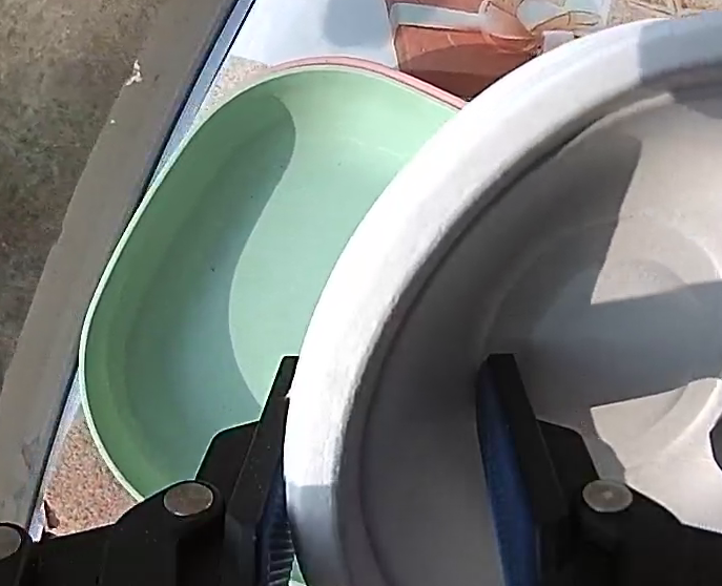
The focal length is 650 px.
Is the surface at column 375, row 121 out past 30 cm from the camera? nope
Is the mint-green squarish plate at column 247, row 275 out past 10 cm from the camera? yep
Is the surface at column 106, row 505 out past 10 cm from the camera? yep
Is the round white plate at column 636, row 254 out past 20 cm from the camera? nope
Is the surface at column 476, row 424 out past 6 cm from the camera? yep
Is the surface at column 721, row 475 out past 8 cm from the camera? yep
